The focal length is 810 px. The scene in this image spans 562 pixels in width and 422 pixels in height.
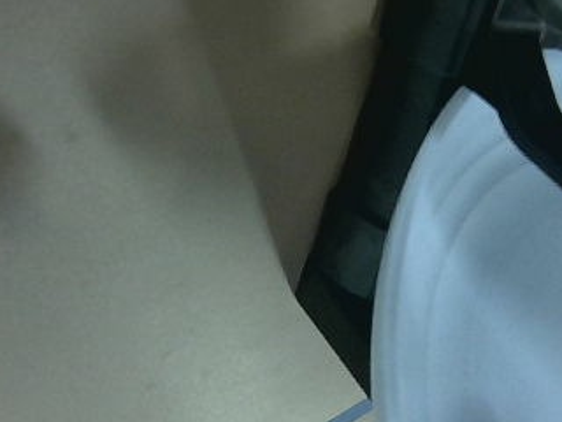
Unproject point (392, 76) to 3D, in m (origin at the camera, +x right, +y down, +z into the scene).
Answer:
(0.026, -0.032, 0.191)

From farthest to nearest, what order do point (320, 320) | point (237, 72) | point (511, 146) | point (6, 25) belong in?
point (320, 320), point (511, 146), point (237, 72), point (6, 25)

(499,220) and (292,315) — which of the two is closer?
(499,220)

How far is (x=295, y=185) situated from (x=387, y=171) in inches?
0.94

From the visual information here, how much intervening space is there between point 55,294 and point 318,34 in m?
0.084

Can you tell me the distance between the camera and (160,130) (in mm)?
177

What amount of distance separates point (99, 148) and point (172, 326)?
6.3 centimetres

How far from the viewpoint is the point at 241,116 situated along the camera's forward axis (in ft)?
0.609

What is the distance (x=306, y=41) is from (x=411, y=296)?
0.061 m

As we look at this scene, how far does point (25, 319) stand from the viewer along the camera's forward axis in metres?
0.190

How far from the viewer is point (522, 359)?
0.195 meters

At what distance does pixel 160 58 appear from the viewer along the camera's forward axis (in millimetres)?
166

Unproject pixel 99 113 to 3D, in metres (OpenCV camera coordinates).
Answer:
(-0.037, -0.020, 0.167)

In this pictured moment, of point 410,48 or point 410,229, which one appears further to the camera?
point 410,48

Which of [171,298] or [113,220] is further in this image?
[171,298]

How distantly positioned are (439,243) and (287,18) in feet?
0.204

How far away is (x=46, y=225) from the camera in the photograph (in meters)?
0.178

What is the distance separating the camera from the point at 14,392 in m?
0.203

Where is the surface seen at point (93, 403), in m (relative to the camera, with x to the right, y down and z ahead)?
(-0.049, 0.051, 0.220)

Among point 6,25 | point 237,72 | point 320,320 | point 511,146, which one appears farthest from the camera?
point 320,320

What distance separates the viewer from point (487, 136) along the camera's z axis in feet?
0.630

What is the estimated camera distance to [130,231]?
0.190 metres

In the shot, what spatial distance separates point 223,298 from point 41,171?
2.73 inches
